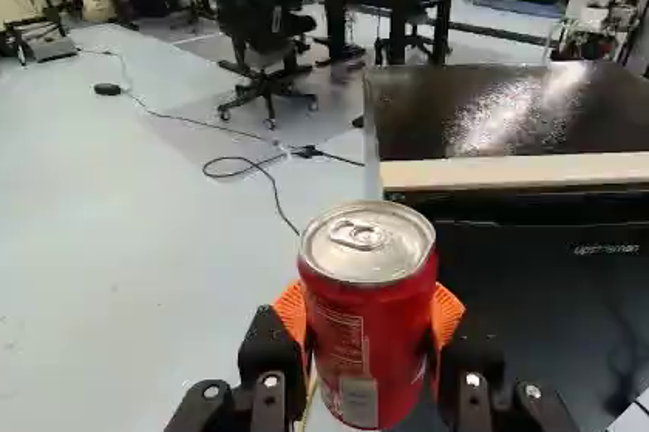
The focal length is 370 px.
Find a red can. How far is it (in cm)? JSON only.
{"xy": [366, 263], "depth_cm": 13.6}
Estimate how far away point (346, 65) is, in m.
3.208
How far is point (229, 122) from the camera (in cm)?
231.0
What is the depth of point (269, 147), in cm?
206.8
